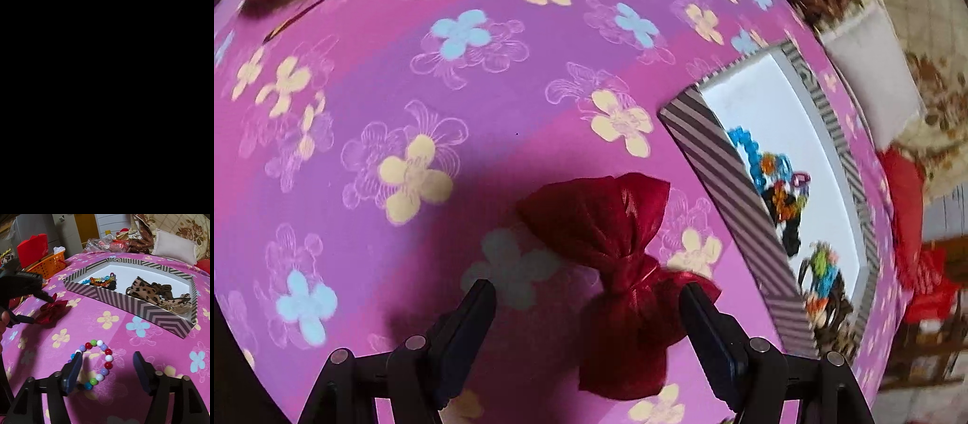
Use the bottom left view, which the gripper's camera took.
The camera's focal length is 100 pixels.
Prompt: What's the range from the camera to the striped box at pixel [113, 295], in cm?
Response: Maybe 16.8 centimetres.

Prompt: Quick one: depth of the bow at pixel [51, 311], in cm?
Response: Around 18.3 centimetres.

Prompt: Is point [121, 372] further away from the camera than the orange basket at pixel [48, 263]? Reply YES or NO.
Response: NO

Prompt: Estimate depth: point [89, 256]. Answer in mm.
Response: Somewhere near 633 millimetres.

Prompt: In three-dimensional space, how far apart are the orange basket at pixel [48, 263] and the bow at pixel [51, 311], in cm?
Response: About 45.1 centimetres apart.

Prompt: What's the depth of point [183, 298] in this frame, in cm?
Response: Looks like 14.3 centimetres.

